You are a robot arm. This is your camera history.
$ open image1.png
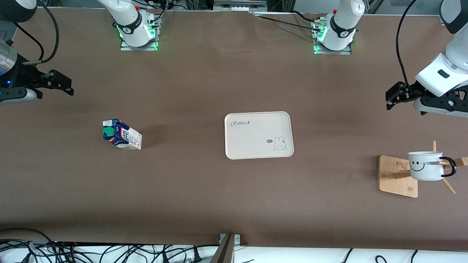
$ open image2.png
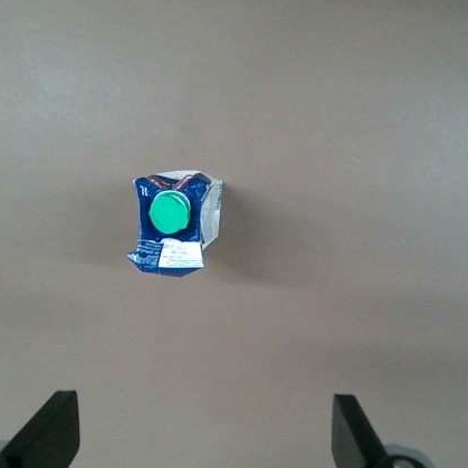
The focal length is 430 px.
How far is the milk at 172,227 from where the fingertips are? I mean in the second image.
~7.7 inches.

